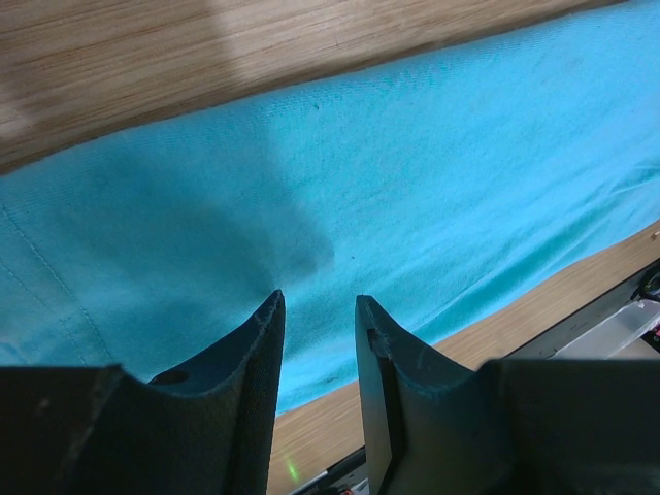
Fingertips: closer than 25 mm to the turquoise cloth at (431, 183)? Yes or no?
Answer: no
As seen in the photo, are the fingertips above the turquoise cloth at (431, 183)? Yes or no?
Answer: no
